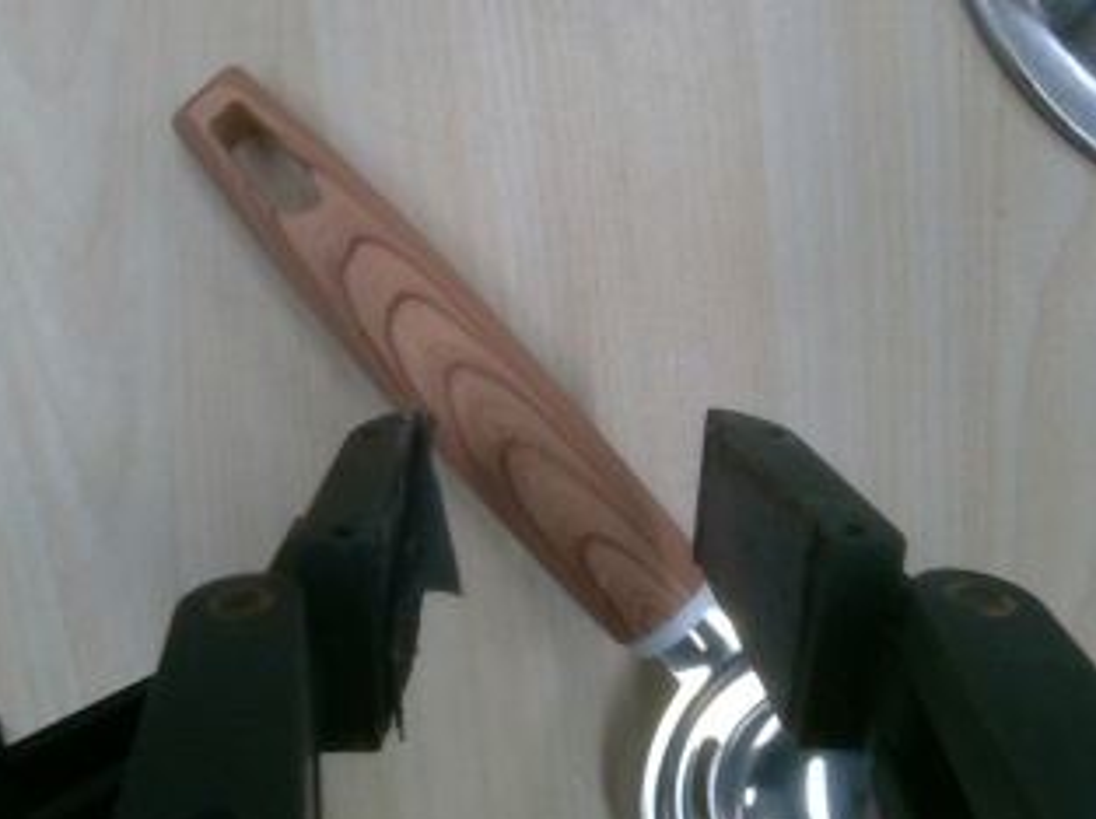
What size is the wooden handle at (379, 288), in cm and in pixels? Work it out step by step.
Actual size ≈ 12.2 cm
Opposite edges: (202, 93), (673, 611)
Apparent size = √((673 − 202)² + (611 − 93)²) = 700 px
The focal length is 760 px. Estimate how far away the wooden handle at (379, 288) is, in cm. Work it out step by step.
Distance = focal length × actual size / apparent size = 760 × 12.2 / 700 = 13.2 cm
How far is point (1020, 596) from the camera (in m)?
0.065
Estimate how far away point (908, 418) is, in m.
0.150
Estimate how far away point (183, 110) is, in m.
0.132
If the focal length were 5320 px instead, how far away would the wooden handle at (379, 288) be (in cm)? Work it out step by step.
Distance = focal length × actual size / apparent size = 5320 × 12.2 / 700 = 92.7 cm
